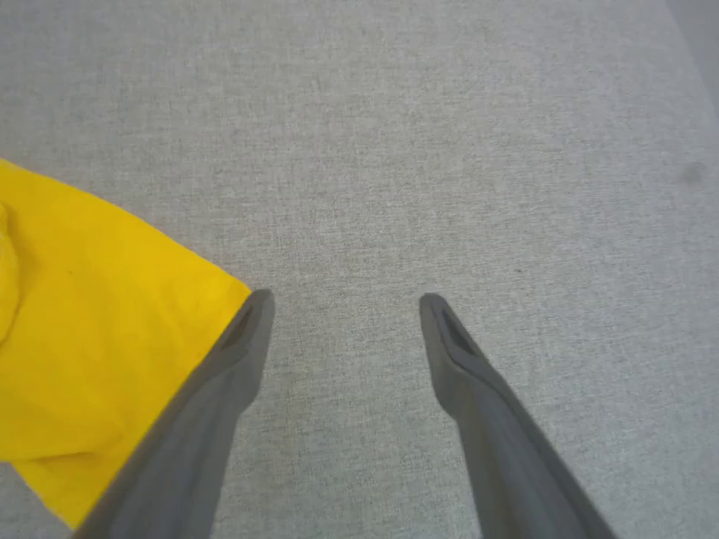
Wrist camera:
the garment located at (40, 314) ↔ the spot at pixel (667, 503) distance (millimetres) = 286
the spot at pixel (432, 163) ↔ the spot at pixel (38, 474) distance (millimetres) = 203
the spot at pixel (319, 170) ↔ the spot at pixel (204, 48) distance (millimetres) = 83
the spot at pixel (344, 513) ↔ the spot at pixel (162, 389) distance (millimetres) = 86
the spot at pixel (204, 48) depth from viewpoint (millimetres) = 169
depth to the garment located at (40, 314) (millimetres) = 132
